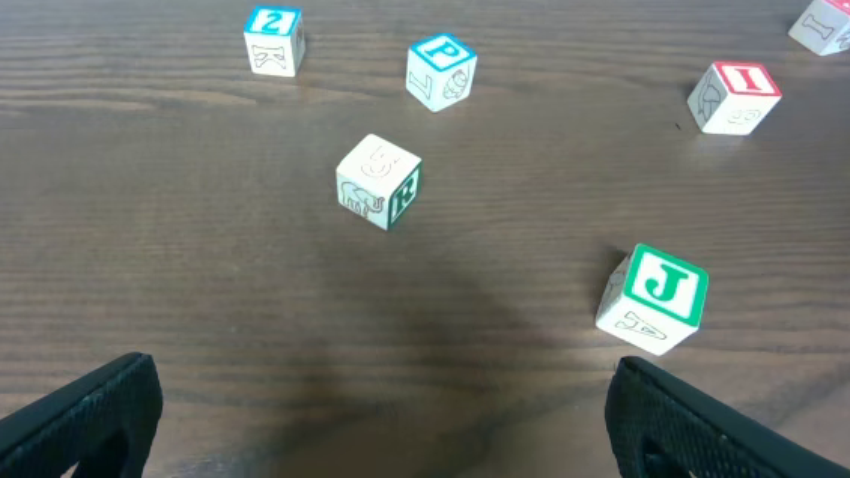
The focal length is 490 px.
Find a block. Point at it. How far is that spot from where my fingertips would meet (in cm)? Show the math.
Where the fingertips would meet: at (374, 380), depth ≈ 9.5 cm
Block: at (652, 304), depth ≈ 19.1 cm
Forward = object depth − fingertip depth = 19.1 − 9.5 = 9.6 cm
Right of the fingertips ≈ 10.8 cm
Down from the fingertips ≈ 0.4 cm
Total distance = √(forward² + right² + down²) = √(9.6² + 10.8² + 0.4²) = 14.5 cm
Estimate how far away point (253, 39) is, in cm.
29.0
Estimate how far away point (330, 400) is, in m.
0.196
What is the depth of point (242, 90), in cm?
30.4
